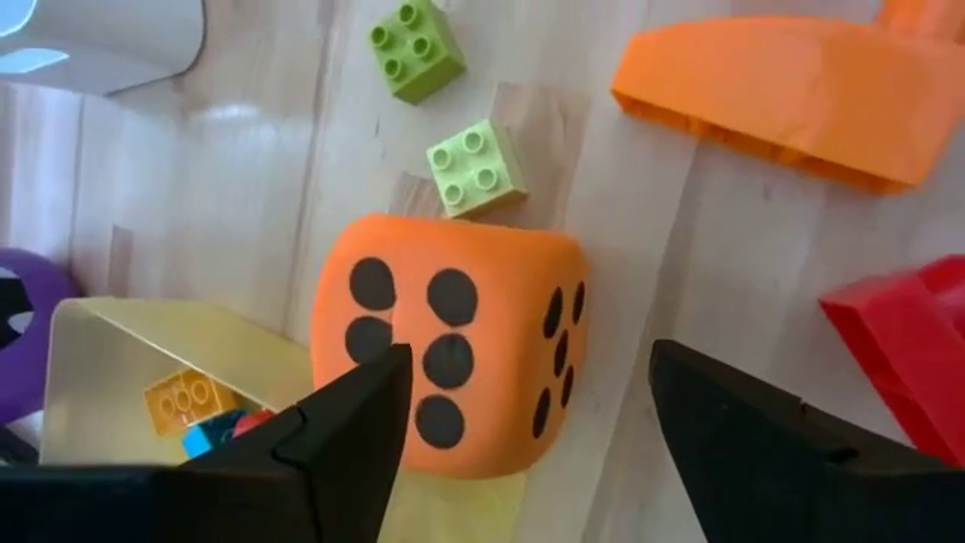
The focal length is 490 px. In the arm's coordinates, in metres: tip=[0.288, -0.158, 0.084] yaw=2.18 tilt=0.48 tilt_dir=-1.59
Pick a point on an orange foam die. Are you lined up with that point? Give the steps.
Orange foam die: at (454, 347)
Where the gripper would land: (606, 304)
Error right in the picture ≈ -0.031 m
Error up in the picture ≈ -0.004 m
Picture right, in the arm's axes = (cos(yaw), sin(yaw)) = (cos(2.18), sin(2.18)) = (-0.572, 0.820)
Picture up, in the arm's axes = (-sin(yaw), cos(yaw)) = (-0.820, -0.572)
Move = error right * picture right + error up * picture up = -0.031 * (-0.572, 0.820) + (-0.004) * (-0.820, -0.572) = (0.021, -0.023) m
Target = tip + move = (0.288, -0.158) + (0.021, -0.023) = (0.309, -0.181) m
Distance to move = sqrt(0.021^2 + (-0.023)^2) = 0.031 m
Lined up (within 0.02 m)? 0.031 >= 0.02, so no
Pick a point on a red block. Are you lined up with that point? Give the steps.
Red block: at (905, 347)
Where the gripper would land: (606, 304)
Error right in the picture ≈ 0.090 m
Error up in the picture ≈ -0.004 m
Picture right, in the arm's axes = (cos(yaw), sin(yaw)) = (cos(2.18), sin(2.18)) = (-0.572, 0.820)
Picture up, in the arm's axes = (-sin(yaw), cos(yaw)) = (-0.820, -0.572)
Move = error right * picture right + error up * picture up = 0.090 * (-0.572, 0.820) + (-0.004) * (-0.820, -0.572) = (-0.048, 0.076) m
Target = tip + move = (0.288, -0.158) + (-0.048, 0.076) = (0.240, -0.082) m
Distance to move = sqrt((-0.048)^2 + 0.076^2) = 0.090 m
Lined up (within 0.02 m)? 0.090 >= 0.02, so no
